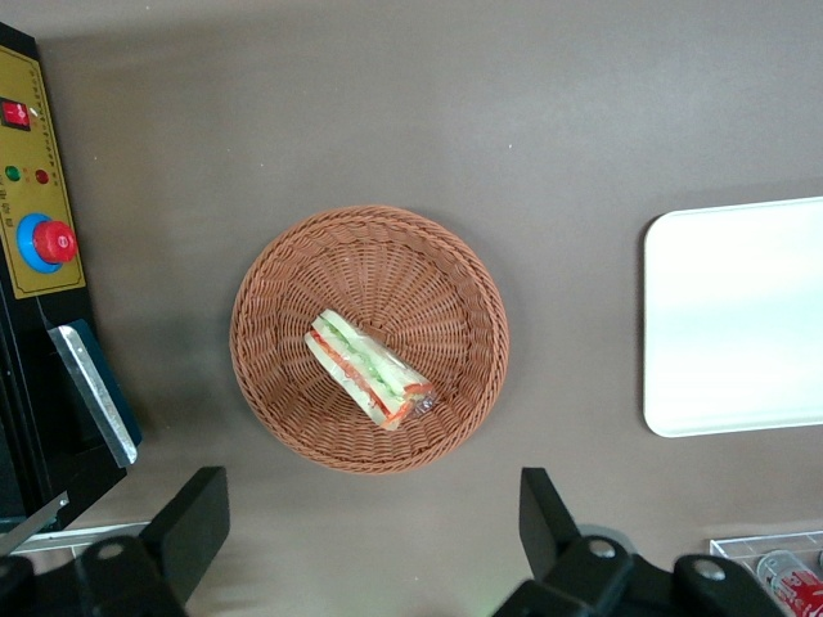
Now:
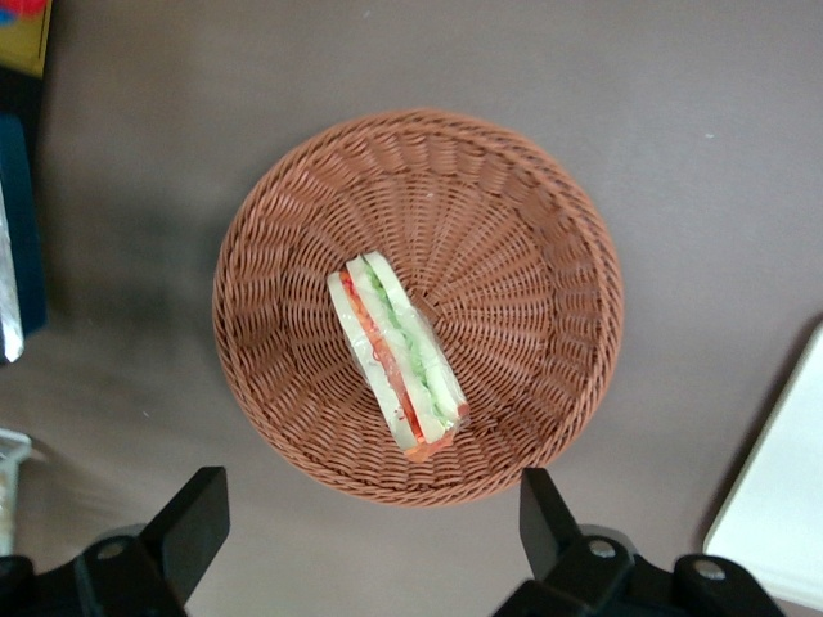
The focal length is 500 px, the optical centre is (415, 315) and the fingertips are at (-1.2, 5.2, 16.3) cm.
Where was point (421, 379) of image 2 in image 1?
[376, 378]
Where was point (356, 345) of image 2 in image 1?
[334, 373]
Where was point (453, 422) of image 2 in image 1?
[402, 396]
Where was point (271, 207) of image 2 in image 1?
[250, 309]
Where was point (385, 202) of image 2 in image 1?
[320, 275]
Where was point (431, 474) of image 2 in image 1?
[425, 440]
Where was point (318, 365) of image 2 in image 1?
[324, 397]
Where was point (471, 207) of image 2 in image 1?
[376, 256]
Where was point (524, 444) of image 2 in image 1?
[475, 395]
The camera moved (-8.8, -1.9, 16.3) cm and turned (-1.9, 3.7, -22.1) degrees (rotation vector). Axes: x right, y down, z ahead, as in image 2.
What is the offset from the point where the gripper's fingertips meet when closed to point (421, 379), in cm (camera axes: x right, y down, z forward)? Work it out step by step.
Same point in image 1: (376, 378)
Lens distortion: small
Without the rotation = (376, 378) rotated by (1.9, -3.7, 22.1) degrees = (326, 337)
Disparity in x = 326 - 421 = -95 px
Pixels from centre = 326 - 415 = -89 px
Depth = (focal length * move right - pixels from centre * move ahead) / disparity = (500 * (-8.8) - (-89) * 16.3) / (-95) = (-4400 - (-1450.7)) / (-95) = -2949.3 / (-95) = 31.0 cm
Right of the camera = (x - centre x) * depth / focal length = (421 - 415) * 31.0 / 500 = 0.4 cm
Down from the camera = (y - centre y) * depth / focal length = (379 - 315) * 31.0 / 500 = 4.0 cm
From the fingertips = (right, down, depth) - fingertips = (0.4, 4.0, 31.0) - (-1.2, 5.2, 16.3) = (1.6, -1.2, 14.7) cm
Would the fingertips close on that exact spot? no
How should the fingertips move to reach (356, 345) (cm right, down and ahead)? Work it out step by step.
Same point in image 1: (334, 373)
Lens distortion: small
Without the rotation = (334, 373) rotated by (1.9, -3.7, 22.1) degrees = (288, 316)
Disparity in x = 288 - 356 = -68 px
Pixels from centre = 288 - 415 = -127 px
Depth = (focal length * move right - pixels from centre * move ahead) / disparity = (500 * (-8.8) - (-127) * 16.3) / (-68) = (-4400 - (-2070.1)) / (-68) = -2329.9 / (-68) = 34.3 cm
Right of the camera = (x - centre x) * depth / focal length = (356 - 415) * 34.3 / 500 = -4.0 cm
Down from the camera = (y - centre y) * depth / focal length = (345 - 315) * 34.3 / 500 = 2.1 cm
From the fingertips = (right, down, depth) - fingertips = (-4.0, 2.1, 34.3) - (-1.2, 5.2, 16.3) = (-2.8, -3.1, 18.0) cm
Would the fingertips close on that exact spot? no
